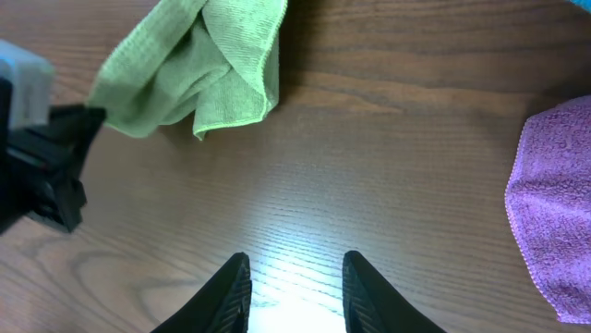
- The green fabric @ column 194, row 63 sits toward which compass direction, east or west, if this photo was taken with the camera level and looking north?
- west
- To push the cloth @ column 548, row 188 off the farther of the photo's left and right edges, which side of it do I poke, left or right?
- right
